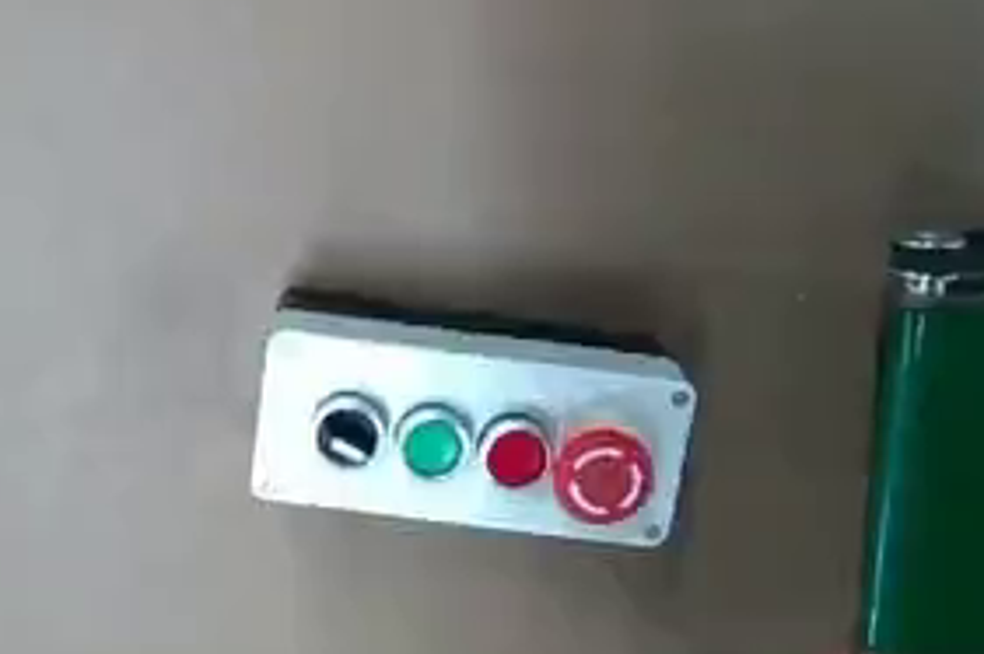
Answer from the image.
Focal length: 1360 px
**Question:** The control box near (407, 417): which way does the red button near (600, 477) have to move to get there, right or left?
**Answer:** left

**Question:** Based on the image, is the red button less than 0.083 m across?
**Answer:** yes

